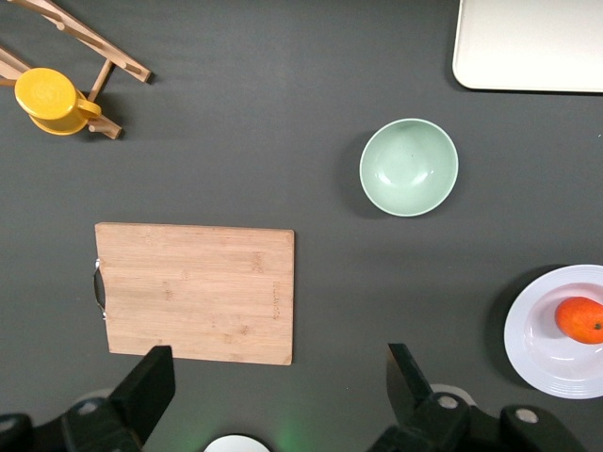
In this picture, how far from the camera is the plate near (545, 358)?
591 mm
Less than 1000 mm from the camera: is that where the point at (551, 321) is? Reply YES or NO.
YES
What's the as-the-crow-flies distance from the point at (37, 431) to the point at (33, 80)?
512 mm
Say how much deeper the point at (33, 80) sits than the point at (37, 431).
359 mm
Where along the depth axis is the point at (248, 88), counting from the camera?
546 mm
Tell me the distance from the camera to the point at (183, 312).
623 mm
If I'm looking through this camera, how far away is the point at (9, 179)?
604 mm
